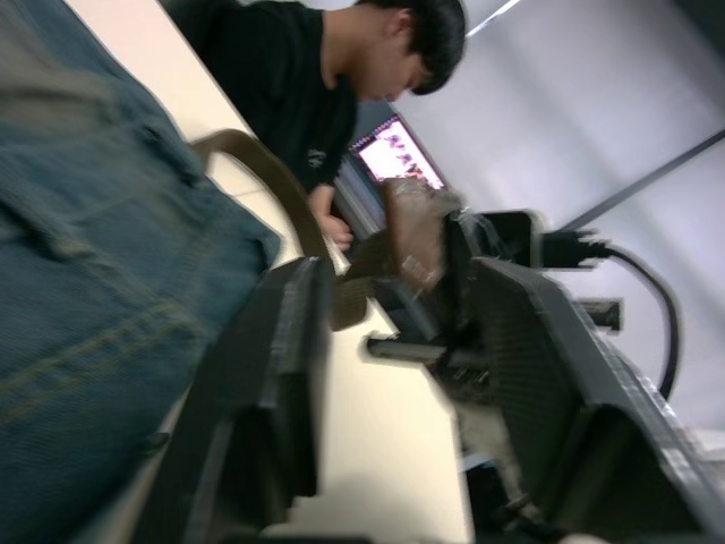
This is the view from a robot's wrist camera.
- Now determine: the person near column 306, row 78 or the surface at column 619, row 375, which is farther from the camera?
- My answer is the person near column 306, row 78.
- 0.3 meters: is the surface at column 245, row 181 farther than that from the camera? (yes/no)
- yes
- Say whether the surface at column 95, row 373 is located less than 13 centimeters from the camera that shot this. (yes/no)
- no
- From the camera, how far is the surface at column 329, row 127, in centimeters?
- 94.7 centimeters, roughly.
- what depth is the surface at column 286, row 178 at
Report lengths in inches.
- It's about 20.1 inches away.
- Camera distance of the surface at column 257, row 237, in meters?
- About 0.362 meters.
